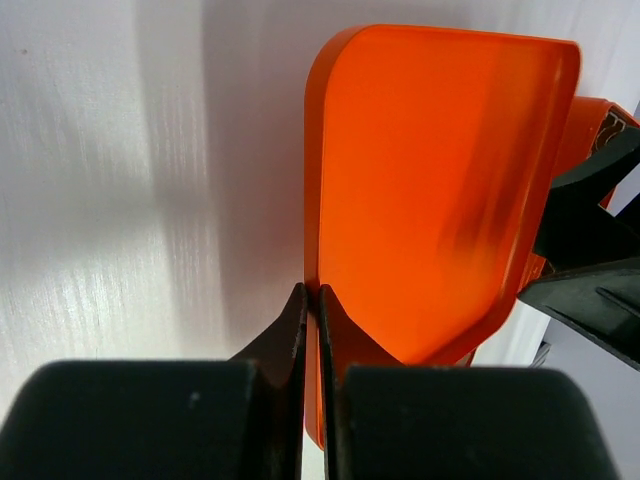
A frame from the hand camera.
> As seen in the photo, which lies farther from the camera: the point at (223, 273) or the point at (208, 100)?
It's the point at (223, 273).
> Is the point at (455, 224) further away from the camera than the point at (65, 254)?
Yep.
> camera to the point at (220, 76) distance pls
Looks like 151 mm.
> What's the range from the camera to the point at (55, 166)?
Maybe 125 mm.
